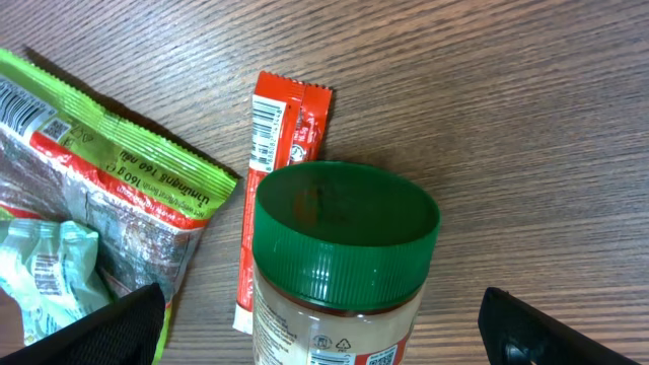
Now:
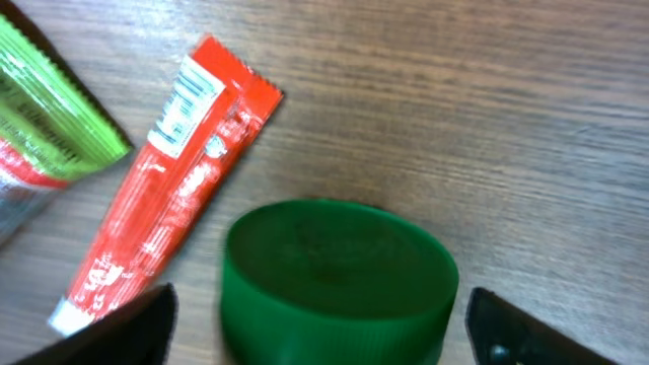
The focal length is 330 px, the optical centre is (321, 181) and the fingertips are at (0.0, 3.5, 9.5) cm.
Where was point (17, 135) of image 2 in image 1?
[167, 197]
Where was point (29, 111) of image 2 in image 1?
[168, 177]
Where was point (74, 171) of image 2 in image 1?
[208, 209]
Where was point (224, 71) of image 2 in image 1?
[281, 92]
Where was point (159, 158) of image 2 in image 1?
[260, 177]
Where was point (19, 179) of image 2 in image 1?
[179, 227]
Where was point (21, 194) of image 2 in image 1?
[183, 237]
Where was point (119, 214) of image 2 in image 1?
[248, 230]
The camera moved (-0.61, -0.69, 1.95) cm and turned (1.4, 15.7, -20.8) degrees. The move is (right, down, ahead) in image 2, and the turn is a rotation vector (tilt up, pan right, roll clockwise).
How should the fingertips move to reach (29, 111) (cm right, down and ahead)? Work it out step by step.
Match in image 1: (168, 177)
Lens distortion: small, but the parallax is too slight for a reliable depth
Depth ≈ 11.7 cm
Right of the camera = (x − centre x) × depth ÷ focal length = (29 − 321) × 11.7 ÷ 330 = -10.4 cm
Down from the camera = (y − centre y) × depth ÷ focal length = (111 − 181) × 11.7 ÷ 330 = -2.5 cm
Offset = (right, down, depth) − fingertips = (-10.4, -2.5, 11.7) − (0.0, 3.5, 9.5) = (-10.4, -6.0, 2.2) cm
Between the fingers? no
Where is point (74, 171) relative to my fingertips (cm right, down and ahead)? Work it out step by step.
Match in image 1: (208, 209)
Lens distortion: small, but the parallax is too slight for a reliable depth
Depth ≈ 12.2 cm
Right of the camera = (x − centre x) × depth ÷ focal length = (74 − 321) × 12.2 ÷ 330 = -9.1 cm
Down from the camera = (y − centre y) × depth ÷ focal length = (171 − 181) × 12.2 ÷ 330 = -0.4 cm
Offset = (right, down, depth) − fingertips = (-9.1, -0.4, 12.2) − (0.0, 3.5, 9.5) = (-9.1, -3.9, 2.7) cm
Between the fingers? no
